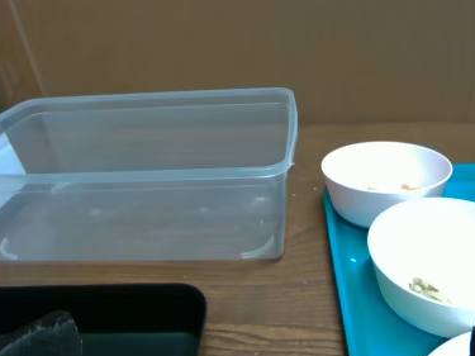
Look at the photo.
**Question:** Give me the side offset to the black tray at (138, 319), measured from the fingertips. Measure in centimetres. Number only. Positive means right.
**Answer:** -9.8

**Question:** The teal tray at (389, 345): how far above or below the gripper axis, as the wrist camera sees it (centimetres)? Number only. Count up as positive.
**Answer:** -14.8

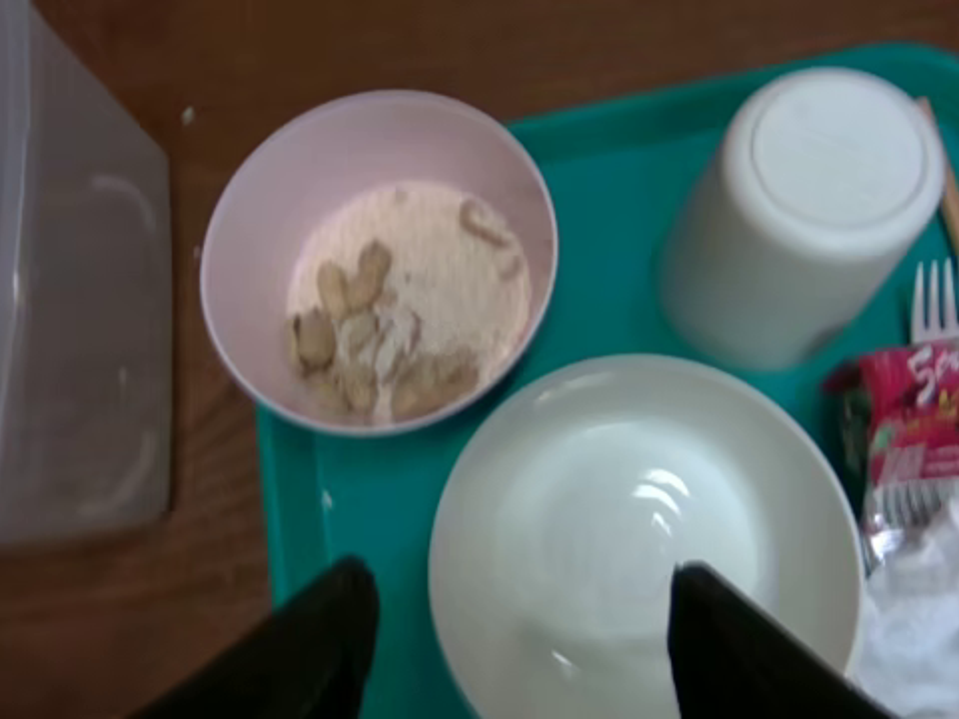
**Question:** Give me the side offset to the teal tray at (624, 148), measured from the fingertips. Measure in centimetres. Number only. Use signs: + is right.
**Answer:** +4.1

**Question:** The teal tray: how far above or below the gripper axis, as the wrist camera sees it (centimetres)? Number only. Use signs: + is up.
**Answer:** +3.3

